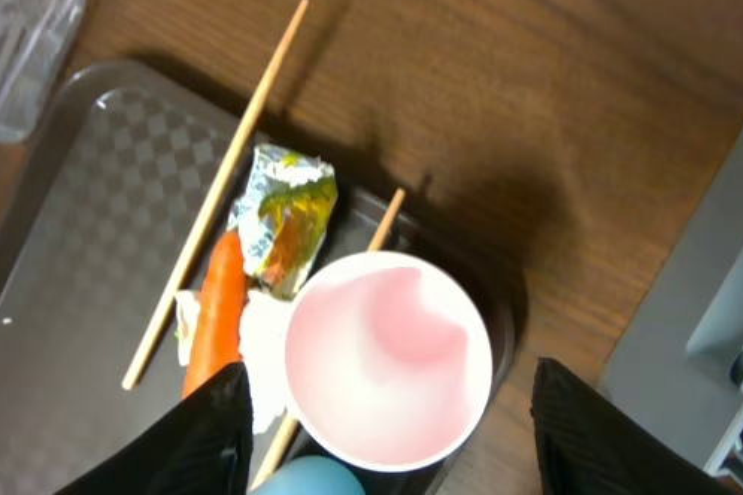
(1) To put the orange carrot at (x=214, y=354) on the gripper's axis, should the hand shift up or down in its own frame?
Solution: down
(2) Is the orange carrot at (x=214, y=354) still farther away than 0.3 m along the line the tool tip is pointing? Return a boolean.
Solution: false
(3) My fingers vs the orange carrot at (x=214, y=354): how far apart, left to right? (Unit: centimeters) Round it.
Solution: left: 9 cm
